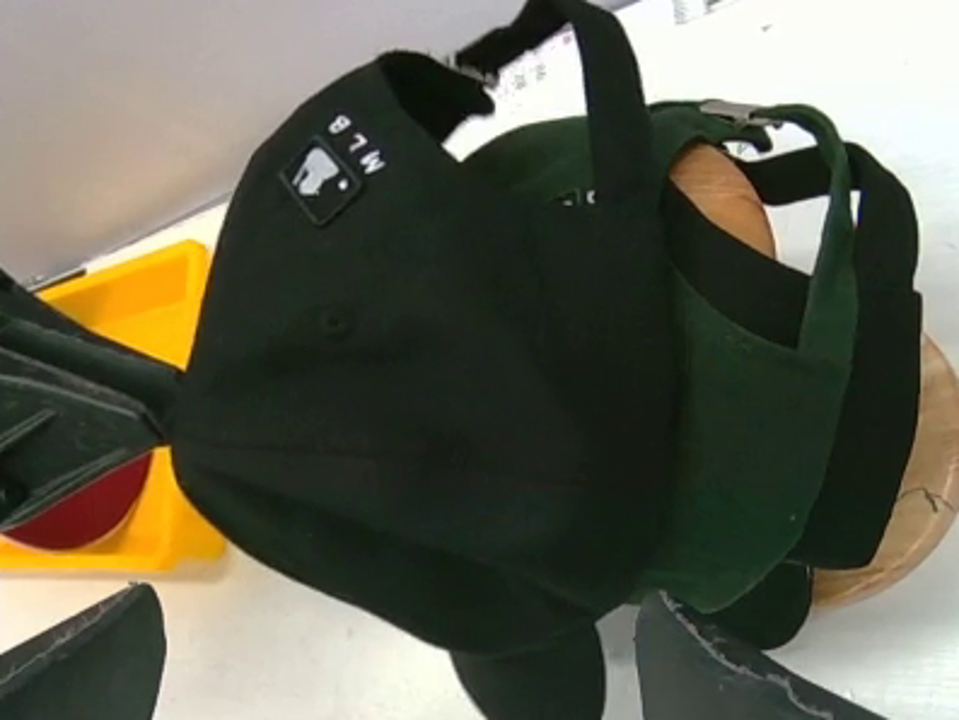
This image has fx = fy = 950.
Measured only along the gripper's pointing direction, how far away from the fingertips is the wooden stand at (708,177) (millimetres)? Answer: 165
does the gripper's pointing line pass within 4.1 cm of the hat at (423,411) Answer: nope
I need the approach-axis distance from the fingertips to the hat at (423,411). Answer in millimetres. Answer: 95
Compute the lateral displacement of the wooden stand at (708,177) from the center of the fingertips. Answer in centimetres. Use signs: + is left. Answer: -8.4
